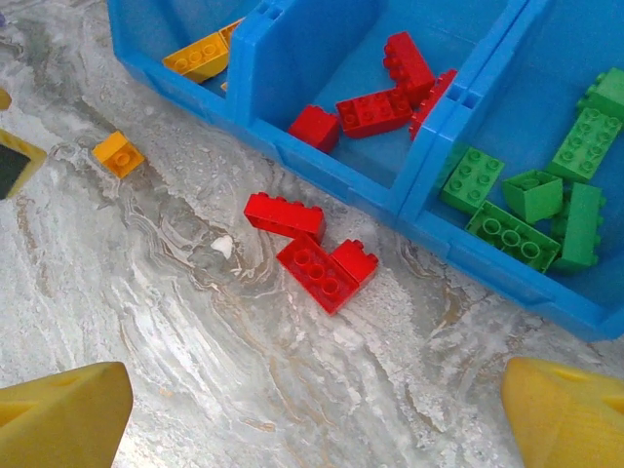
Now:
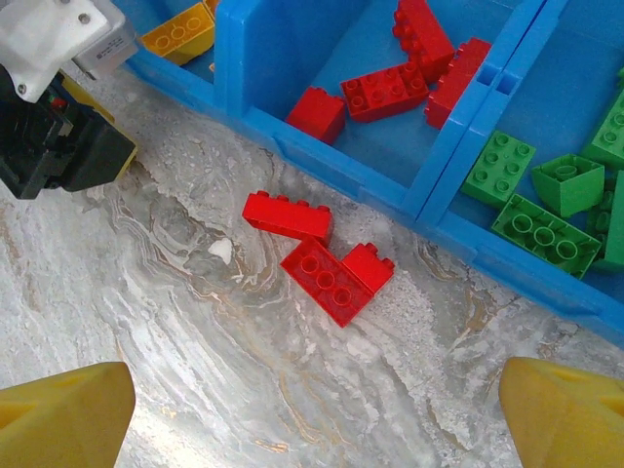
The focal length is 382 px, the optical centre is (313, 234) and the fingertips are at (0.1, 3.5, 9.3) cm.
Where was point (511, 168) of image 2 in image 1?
[482, 179]
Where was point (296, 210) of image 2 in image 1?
[292, 209]
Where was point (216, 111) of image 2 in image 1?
[226, 122]
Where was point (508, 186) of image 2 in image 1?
[480, 194]
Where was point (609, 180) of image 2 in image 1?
[567, 192]
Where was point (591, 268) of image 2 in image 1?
[552, 267]
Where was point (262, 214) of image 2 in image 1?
[262, 212]
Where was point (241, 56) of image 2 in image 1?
[250, 74]
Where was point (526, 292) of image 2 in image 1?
[495, 285]
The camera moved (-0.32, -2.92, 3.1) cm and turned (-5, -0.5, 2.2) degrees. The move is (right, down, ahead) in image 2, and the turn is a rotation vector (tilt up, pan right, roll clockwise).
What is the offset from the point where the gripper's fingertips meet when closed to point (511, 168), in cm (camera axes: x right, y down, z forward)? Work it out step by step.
Same point in image 1: (482, 179)
Lens distortion: small
Without the rotation = (482, 179) rotated by (5, 0.5, -2.2) degrees = (486, 137)
Disparity in y = 137 - 168 = -31 px
Pixels from centre = 137 - 234 = -97 px
Depth = (focal length * move down - pixels from centre * move ahead) / disparity = (382 * (-2.92) - (-97) * 3.1) / (-31) = (-1115.44 - (-300.7)) / (-31) = -814.74 / (-31) = 26.3 cm
Right of the camera = (x - centre x) * depth / focal length = (511 - 313) * 26.3 / 382 = 13.6 cm
Down from the camera = (y - centre y) * depth / focal length = (168 - 234) * 26.3 / 382 = -4.5 cm
Offset = (right, down, depth) - fingertips = (13.6, -4.5, 26.3) - (0.1, 3.5, 9.3) = (13.5, -8.0, 17.0) cm
Is that point where the fingertips would close? no
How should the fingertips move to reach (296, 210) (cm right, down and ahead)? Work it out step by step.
Same point in image 1: (292, 209)
Lens distortion: small
Without the rotation = (292, 209) rotated by (5, 0.5, -2.2) degrees = (294, 176)
Disparity in y = 176 - 210 = -34 px
Pixels from centre = 176 - 234 = -58 px
Depth = (focal length * move down - pixels from centre * move ahead) / disparity = (382 * (-2.92) - (-58) * 3.1) / (-34) = (-1115.44 - (-179.8)) / (-34) = -935.64 / (-34) = 27.5 cm
Right of the camera = (x - centre x) * depth / focal length = (296 - 313) * 27.5 / 382 = -1.2 cm
Down from the camera = (y - centre y) * depth / focal length = (210 - 234) * 27.5 / 382 = -1.7 cm
Offset = (right, down, depth) - fingertips = (-1.2, -1.7, 27.5) - (0.1, 3.5, 9.3) = (-1.3, -5.2, 18.2) cm
Is that point where the fingertips would close? no
